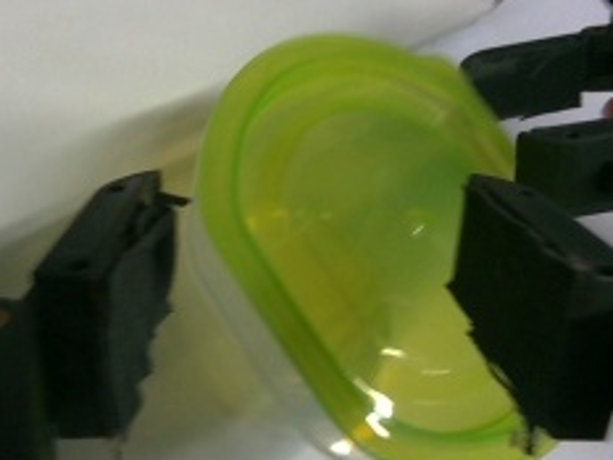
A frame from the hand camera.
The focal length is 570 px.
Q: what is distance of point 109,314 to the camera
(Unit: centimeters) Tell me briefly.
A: 7 centimetres or so.
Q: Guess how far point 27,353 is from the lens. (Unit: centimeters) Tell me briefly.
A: It's about 6 centimetres away.
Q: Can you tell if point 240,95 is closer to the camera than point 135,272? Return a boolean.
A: False
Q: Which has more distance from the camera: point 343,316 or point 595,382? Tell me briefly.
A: Point 343,316 is further.
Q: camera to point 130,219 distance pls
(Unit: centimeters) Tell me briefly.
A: That's 8 centimetres.
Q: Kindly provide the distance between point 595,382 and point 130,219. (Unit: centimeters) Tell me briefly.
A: Roughly 7 centimetres.
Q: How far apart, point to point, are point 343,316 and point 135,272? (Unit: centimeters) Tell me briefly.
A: Just about 4 centimetres.
